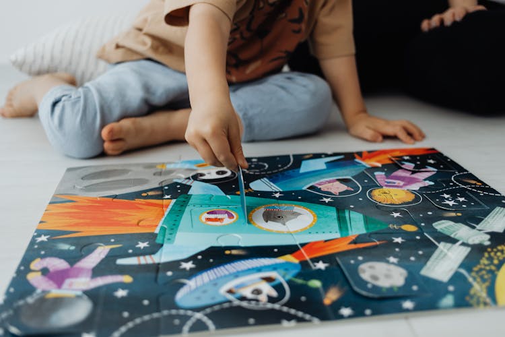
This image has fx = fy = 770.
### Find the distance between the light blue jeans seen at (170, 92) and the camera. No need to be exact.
around 129 cm

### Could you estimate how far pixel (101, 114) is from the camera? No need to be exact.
around 122 cm

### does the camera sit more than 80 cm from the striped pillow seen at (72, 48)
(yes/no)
yes

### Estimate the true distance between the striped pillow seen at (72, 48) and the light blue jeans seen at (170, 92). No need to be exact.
around 37 cm

